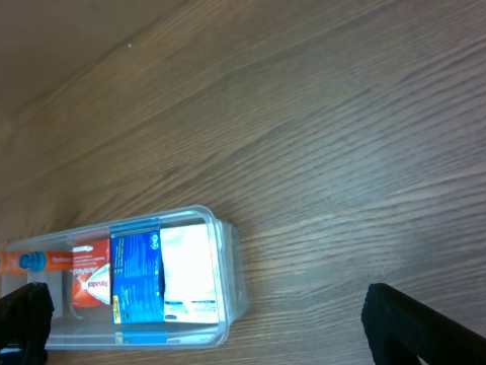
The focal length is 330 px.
To reach the container at pixel (85, 330), which vertical direction in the picture must the red box at pixel (91, 252) travel?
down

Relative to the blue box at pixel (137, 262), is the container at pixel (85, 330) up or down in the image?
down

